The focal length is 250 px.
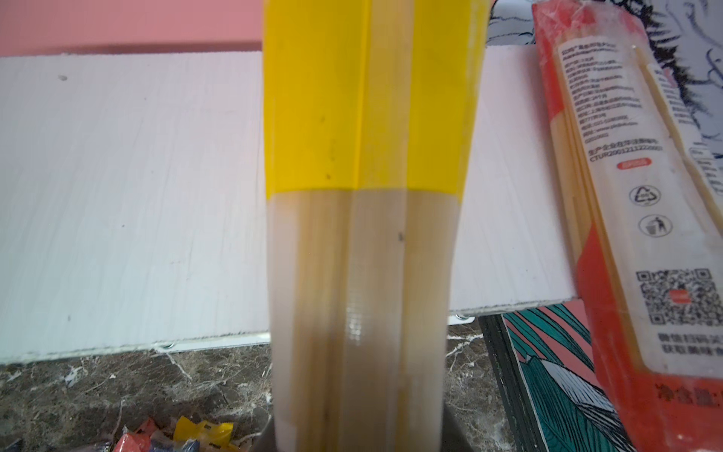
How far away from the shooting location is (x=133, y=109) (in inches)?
6.86

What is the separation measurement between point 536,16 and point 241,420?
1.908ft

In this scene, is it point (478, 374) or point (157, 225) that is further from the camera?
point (478, 374)

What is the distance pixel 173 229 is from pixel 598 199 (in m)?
0.24

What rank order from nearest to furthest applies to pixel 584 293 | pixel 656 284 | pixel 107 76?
pixel 656 284, pixel 584 293, pixel 107 76

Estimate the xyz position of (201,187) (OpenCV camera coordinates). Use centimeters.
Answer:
(-9.7, -2.7, 15.6)

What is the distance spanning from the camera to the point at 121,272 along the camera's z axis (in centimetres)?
13.7

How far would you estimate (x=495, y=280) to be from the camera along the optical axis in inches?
5.64

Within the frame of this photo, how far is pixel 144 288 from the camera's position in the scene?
0.442 ft

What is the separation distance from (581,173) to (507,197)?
0.129ft

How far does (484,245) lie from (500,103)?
0.360ft

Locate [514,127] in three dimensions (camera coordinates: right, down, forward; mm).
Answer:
(112, -71, 182)

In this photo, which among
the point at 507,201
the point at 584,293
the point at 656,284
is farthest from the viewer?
the point at 507,201

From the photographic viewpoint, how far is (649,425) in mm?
106

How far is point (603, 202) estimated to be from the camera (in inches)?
5.37

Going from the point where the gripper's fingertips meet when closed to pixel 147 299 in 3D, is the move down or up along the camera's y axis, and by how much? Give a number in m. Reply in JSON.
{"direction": "up", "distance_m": 0.019}

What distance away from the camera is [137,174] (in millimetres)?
157

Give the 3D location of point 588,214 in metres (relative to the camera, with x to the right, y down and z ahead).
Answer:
(0.128, -0.010, 0.141)

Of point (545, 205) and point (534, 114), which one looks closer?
point (545, 205)

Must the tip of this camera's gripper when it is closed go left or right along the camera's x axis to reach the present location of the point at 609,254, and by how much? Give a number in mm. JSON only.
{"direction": "right", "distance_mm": 130}

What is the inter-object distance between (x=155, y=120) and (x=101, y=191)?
5.4cm

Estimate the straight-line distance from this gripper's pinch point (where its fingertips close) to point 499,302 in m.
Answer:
0.09

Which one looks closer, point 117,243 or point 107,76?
point 117,243

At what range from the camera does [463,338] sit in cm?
46.1

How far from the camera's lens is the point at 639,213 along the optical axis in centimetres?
12.6

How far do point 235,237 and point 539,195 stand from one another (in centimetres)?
19.0

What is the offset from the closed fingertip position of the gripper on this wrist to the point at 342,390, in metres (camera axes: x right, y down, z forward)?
(-0.003, -0.018, -0.039)
